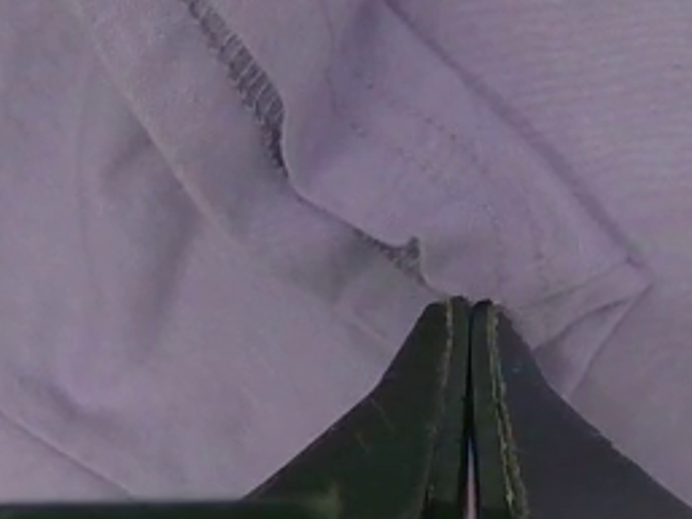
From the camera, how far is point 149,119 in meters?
0.155

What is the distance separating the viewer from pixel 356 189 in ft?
0.508

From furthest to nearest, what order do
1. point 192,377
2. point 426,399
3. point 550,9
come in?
point 192,377 → point 550,9 → point 426,399

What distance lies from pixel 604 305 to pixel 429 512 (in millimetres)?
84

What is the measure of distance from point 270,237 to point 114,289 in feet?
0.094

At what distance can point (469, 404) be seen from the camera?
10.8cm

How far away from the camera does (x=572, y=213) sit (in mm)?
154

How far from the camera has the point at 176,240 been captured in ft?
0.552

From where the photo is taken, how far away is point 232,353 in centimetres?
16.9

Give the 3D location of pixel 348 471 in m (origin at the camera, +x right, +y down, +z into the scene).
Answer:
(0.000, 0.017, 0.089)

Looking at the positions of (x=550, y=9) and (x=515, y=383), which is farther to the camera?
(x=550, y=9)

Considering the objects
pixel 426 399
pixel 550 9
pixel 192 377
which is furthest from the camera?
pixel 192 377

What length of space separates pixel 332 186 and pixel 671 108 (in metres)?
0.050

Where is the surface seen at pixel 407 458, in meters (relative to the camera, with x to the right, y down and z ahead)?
(0.005, 0.017, 0.091)

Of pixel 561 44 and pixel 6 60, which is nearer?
pixel 561 44

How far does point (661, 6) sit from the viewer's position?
0.147 metres

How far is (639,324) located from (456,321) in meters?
0.036

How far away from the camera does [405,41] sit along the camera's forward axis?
157 mm

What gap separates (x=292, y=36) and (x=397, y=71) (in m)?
0.017

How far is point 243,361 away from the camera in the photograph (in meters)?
0.169

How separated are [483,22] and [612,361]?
0.055 meters

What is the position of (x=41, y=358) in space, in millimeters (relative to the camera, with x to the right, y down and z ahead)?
(-48, 16, 177)
